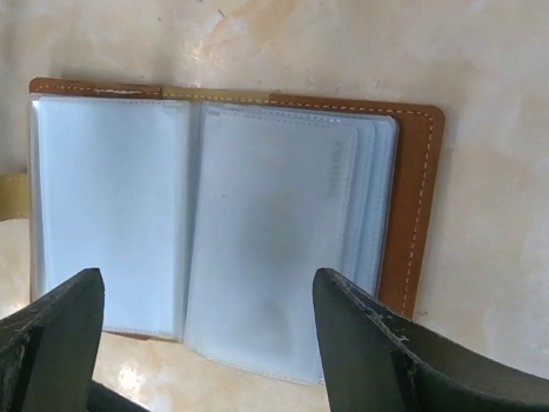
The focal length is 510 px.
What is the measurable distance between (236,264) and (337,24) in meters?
0.090

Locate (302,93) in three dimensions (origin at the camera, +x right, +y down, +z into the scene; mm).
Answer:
(9, -39, 180)

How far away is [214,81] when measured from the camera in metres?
0.189

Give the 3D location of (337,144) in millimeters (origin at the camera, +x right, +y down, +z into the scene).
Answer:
(21, -21, 173)

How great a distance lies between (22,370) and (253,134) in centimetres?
11.6

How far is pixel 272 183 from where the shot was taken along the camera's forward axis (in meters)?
0.179

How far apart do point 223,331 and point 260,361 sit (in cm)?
1.8

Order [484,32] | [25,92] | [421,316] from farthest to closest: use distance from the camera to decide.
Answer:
[25,92]
[421,316]
[484,32]

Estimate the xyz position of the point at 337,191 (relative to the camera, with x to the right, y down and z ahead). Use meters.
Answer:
(0.021, -0.005, 0.174)

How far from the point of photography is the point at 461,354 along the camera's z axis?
0.295 feet

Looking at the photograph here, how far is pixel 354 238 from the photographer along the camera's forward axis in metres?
0.173

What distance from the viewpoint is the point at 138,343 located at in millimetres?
222

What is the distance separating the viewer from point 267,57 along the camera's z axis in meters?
0.182

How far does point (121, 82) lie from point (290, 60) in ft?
0.234

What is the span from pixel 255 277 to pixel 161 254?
3.9 centimetres

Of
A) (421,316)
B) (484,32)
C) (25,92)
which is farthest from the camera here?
(25,92)

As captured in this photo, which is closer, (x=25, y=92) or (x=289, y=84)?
(x=289, y=84)

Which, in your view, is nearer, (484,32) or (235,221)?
(484,32)

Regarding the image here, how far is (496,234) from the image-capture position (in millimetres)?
169

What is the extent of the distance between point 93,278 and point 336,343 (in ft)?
0.211

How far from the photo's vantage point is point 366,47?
0.171 m

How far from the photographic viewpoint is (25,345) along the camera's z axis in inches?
3.33

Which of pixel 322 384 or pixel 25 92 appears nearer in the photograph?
pixel 322 384
